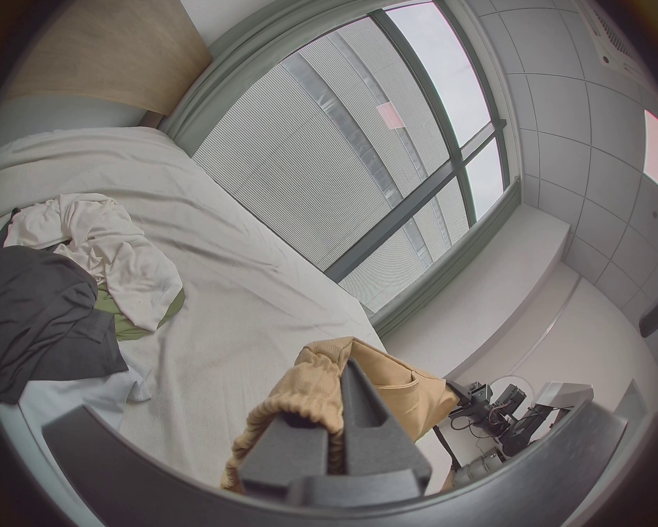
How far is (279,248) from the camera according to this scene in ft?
3.296

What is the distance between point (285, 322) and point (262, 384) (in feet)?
0.781

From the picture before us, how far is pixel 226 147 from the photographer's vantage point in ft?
2.888

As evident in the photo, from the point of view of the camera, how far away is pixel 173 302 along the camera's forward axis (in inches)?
10.80

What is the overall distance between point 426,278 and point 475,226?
83.2cm

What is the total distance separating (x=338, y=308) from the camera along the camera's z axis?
1063mm

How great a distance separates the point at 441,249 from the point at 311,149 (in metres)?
1.591

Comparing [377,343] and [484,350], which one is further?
[484,350]

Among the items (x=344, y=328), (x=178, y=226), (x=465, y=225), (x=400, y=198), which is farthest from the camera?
(x=465, y=225)

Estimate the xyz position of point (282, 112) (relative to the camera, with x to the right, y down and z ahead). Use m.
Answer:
(-0.281, -0.906, 0.882)

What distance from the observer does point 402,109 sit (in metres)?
1.044

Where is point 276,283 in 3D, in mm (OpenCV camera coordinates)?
(-202, 77, 682)

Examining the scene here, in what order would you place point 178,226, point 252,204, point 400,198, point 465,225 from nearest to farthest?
point 178,226
point 252,204
point 400,198
point 465,225

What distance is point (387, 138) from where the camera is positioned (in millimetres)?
1144

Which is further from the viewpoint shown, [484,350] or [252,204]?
[484,350]

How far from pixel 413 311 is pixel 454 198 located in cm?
126.4

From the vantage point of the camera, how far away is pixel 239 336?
366mm

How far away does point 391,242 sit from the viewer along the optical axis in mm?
1516

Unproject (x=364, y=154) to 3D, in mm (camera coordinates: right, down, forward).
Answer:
(255, -774, 1167)

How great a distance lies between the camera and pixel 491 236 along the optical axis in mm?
1751

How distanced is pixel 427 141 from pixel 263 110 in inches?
49.95

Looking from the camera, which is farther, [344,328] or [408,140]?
[408,140]

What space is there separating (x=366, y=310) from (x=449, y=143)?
1.784 meters
